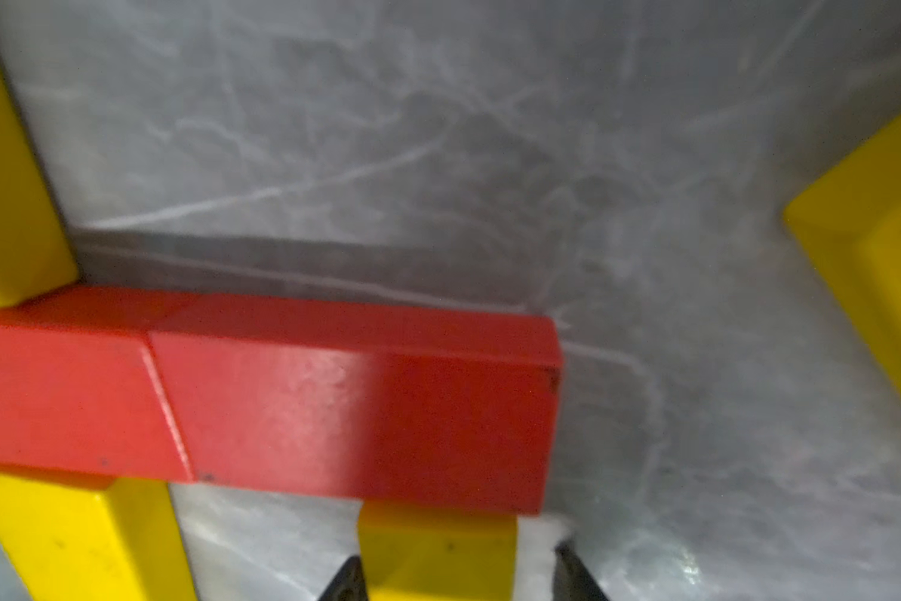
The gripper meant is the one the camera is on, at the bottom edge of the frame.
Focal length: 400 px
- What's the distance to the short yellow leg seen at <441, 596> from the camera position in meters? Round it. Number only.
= 0.08
